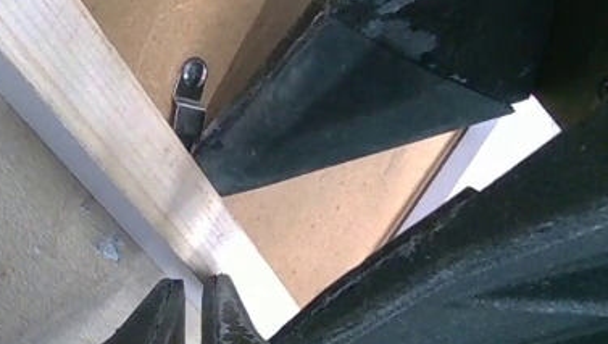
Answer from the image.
nearer of the point at column 460, row 46 and the point at column 65, row 33: point at column 65, row 33
nearer of the point at column 412, row 323 and the point at column 384, row 112: point at column 412, row 323
nearer of the point at column 276, row 267 and the point at column 102, row 20: point at column 102, row 20
